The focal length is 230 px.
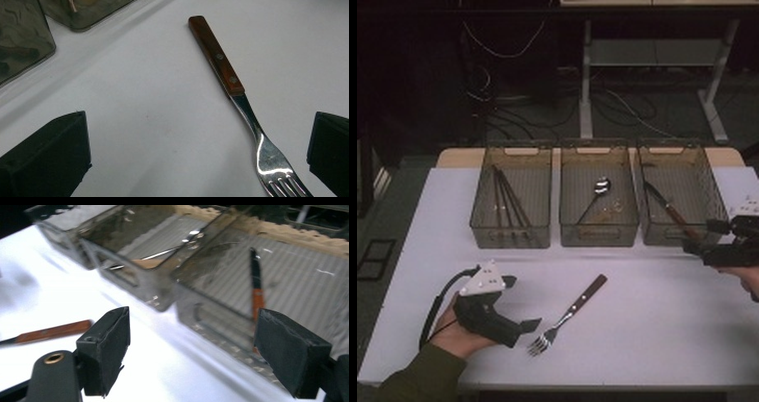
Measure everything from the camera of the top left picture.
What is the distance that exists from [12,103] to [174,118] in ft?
0.36

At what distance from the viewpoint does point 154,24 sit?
22.6 cm

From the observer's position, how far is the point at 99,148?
0.14m

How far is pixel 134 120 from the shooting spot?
0.16m

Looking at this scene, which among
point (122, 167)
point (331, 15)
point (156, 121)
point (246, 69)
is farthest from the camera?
point (331, 15)

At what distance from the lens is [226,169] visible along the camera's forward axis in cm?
14.0

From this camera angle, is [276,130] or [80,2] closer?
[276,130]

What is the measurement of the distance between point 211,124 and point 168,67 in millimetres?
63

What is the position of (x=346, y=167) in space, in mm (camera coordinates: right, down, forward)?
(55, 22, 70)

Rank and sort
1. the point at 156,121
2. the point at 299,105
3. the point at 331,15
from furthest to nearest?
the point at 331,15 > the point at 299,105 > the point at 156,121

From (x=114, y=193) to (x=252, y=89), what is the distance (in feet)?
0.42

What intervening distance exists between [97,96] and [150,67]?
0.162ft

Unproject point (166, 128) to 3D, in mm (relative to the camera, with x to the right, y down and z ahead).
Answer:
(-6, 21, 154)

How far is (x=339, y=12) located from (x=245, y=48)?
6.35 inches

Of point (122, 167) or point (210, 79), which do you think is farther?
point (210, 79)

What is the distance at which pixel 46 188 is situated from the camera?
0.202ft

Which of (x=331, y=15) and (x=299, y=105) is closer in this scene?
(x=299, y=105)

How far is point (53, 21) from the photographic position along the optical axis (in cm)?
21.3

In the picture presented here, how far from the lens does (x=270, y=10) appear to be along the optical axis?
0.871 ft

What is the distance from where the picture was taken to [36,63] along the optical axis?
0.18 meters

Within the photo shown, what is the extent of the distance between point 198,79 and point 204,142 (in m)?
0.06

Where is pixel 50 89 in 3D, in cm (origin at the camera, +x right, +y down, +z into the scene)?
(-9.0, -0.7, 16.6)

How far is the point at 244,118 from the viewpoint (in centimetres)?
16.1
